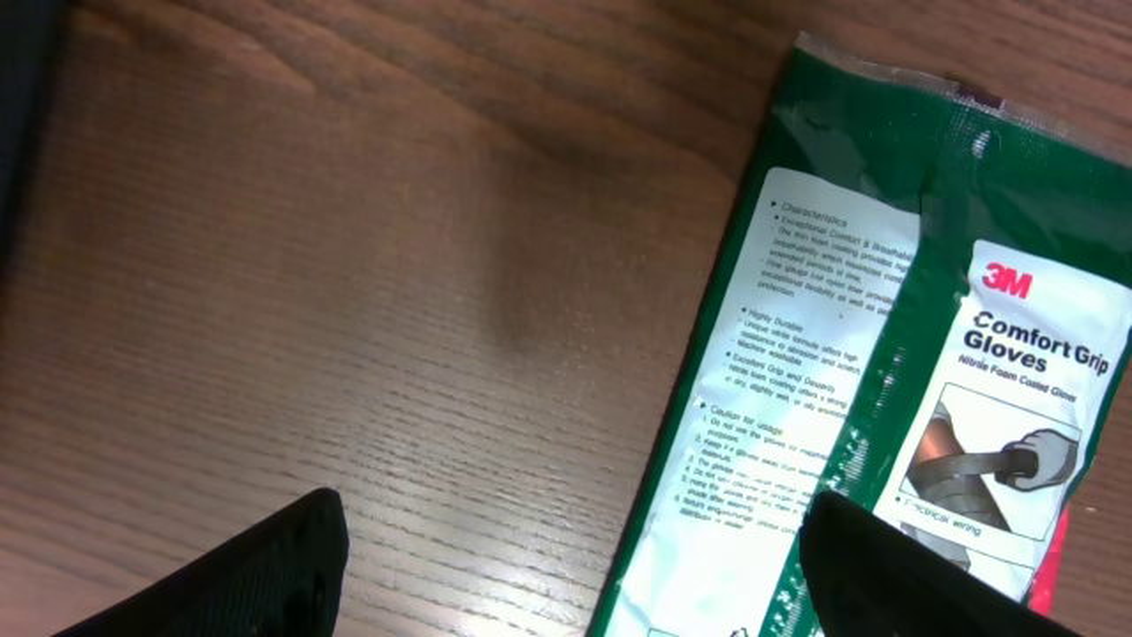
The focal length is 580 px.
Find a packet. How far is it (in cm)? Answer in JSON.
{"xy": [917, 298], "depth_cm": 17.8}
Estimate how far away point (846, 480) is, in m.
0.18
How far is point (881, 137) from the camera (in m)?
0.18
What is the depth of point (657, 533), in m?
0.19
